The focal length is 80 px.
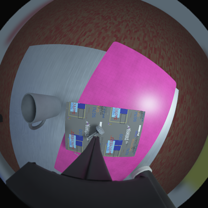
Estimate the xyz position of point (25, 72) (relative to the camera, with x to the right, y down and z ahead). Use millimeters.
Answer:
(-348, -141, 206)

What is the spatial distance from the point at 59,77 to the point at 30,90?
0.491 feet

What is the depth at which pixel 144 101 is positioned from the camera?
0.702ft

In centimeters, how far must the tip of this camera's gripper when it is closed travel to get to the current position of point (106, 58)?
21.7

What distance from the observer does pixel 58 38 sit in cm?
80.6

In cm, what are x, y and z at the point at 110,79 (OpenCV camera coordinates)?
(1.9, -6.7, 21.2)

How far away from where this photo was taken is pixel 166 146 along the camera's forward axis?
0.86 m

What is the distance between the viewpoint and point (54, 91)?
211 mm

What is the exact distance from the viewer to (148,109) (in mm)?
214

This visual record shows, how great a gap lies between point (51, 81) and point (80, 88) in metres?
0.11

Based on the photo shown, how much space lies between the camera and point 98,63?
0.21 meters

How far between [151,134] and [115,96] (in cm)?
17.7

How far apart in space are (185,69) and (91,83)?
189.4 cm

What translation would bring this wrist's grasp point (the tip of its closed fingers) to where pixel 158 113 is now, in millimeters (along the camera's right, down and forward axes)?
(189, -30, 96)

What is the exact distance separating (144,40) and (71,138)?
4.715ft

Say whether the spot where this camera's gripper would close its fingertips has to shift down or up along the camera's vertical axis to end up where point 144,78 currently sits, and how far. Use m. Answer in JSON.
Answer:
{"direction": "up", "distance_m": 0.139}

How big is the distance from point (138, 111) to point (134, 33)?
4.435ft

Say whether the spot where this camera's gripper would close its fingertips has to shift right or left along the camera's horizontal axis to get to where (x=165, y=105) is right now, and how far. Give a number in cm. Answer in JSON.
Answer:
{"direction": "right", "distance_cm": 22.3}

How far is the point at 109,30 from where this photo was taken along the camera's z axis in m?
0.82

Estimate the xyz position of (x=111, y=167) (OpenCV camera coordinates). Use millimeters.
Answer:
(26, 225, 217)

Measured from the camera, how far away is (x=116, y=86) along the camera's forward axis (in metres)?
0.21

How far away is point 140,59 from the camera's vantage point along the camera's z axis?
212 mm
